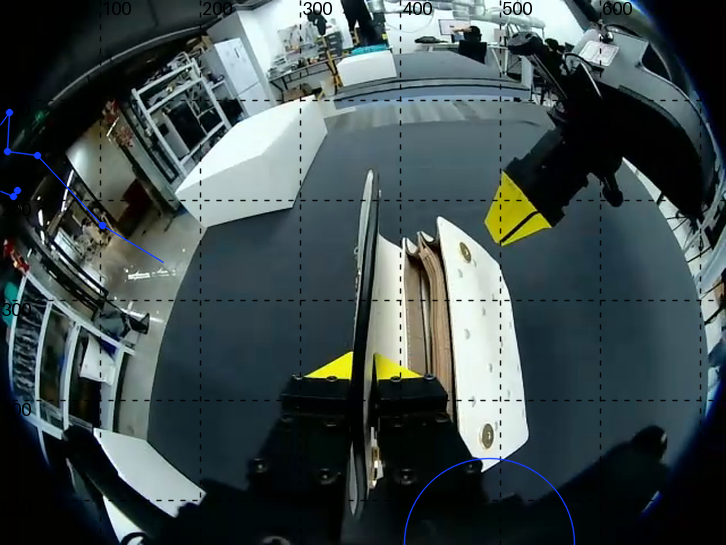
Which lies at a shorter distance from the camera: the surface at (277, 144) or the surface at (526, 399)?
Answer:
the surface at (526, 399)
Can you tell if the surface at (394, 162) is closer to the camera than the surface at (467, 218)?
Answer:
no
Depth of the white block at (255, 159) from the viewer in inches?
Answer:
around 15.6 inches
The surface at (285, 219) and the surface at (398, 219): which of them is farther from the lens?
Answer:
the surface at (285, 219)
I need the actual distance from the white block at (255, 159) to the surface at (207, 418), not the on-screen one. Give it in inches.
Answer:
around 18.7 inches
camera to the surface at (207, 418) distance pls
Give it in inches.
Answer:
around 10.9 inches
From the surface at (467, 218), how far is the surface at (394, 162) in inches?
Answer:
around 9.1 inches
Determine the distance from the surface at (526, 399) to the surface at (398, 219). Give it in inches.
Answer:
around 13.4 inches
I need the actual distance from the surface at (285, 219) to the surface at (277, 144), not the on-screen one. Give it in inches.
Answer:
around 6.5 inches
